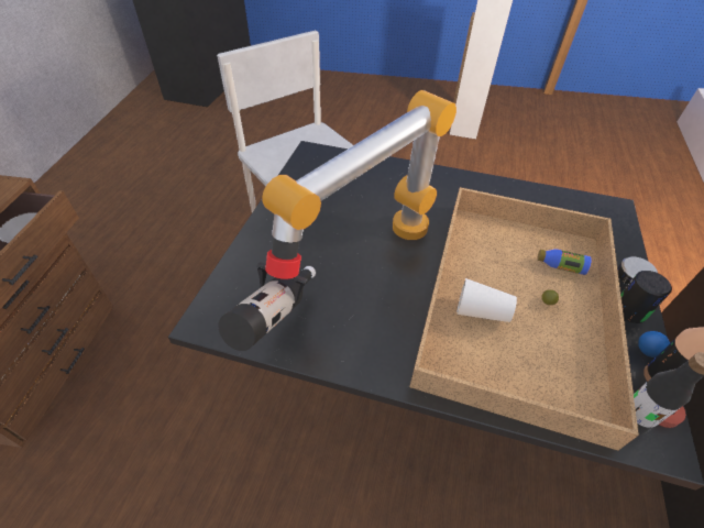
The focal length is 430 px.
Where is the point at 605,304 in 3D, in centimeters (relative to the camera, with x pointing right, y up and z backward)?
(59.7, -9.5, -101.4)

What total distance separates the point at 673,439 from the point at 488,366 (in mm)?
357

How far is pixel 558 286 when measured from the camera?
1.071 m

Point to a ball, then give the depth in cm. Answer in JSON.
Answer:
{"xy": [652, 343], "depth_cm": 91.2}

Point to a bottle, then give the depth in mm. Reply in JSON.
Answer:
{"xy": [667, 393], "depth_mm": 727}

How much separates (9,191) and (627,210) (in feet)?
6.053

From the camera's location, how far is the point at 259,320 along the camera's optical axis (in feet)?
2.521

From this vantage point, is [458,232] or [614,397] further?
[458,232]

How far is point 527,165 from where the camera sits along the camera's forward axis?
2.586m

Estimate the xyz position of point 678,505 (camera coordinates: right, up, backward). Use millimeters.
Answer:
(981, -726, -1294)

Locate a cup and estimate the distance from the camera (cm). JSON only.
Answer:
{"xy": [485, 303], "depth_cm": 94.4}

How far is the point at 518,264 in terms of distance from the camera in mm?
1119

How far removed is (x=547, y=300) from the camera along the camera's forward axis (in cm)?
101.1

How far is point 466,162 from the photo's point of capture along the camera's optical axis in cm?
259.5

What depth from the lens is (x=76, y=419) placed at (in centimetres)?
149.3

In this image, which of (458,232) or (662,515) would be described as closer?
(458,232)

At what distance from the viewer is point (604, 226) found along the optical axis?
115.0cm

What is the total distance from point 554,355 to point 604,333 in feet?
0.473

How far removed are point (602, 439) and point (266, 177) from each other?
137.1cm

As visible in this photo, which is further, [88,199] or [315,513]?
[88,199]
